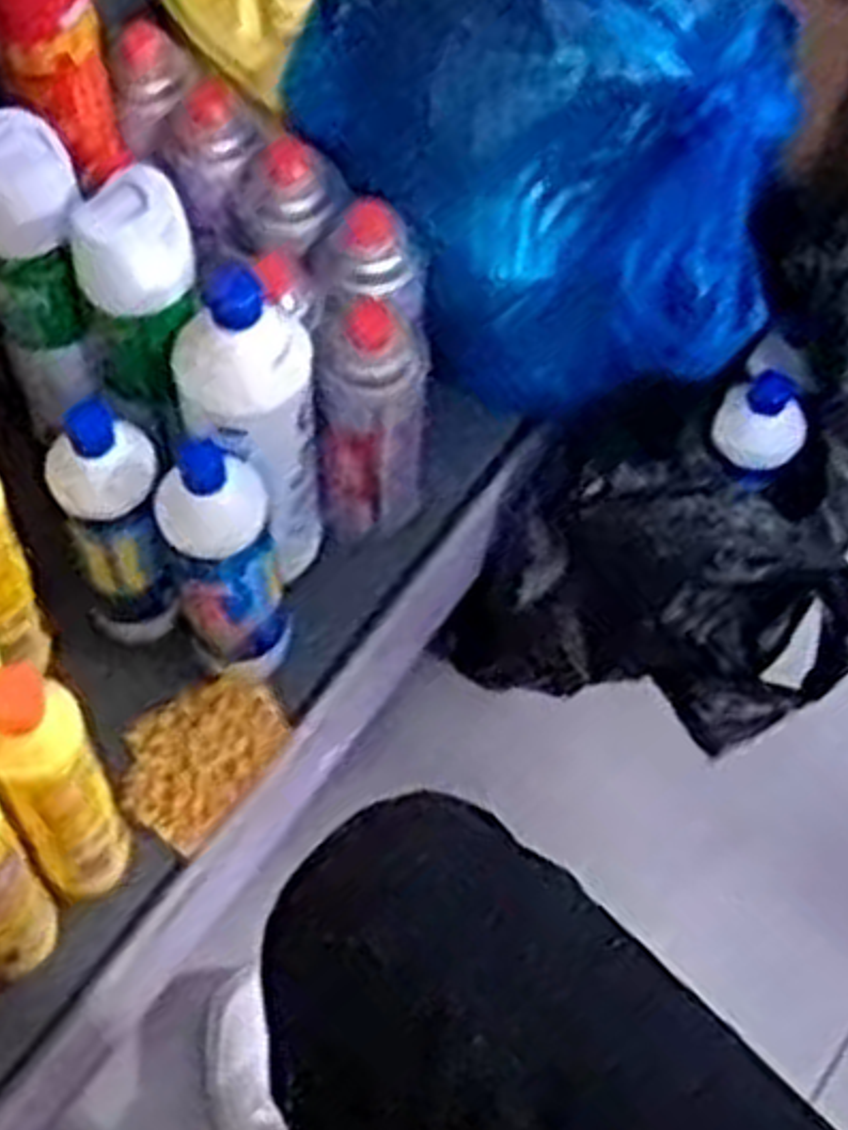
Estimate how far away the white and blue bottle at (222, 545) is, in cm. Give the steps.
Edges: (198, 438), (245, 676)
Actual span ≈ 13.7 cm
Apparent span = √((245 - 198)² + (676 - 438)²) = 243 px
Focal length ≈ 1690 px
Distance = focal length · actual span / apparent span = 1690 · 13.7 / 243 = 95.3 cm
